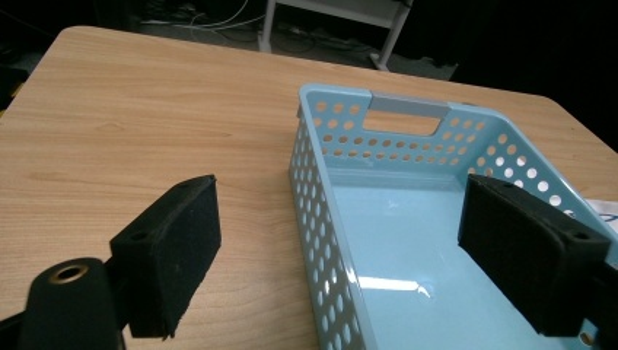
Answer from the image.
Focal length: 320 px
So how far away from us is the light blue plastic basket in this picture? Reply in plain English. Approximately 28.7 cm.
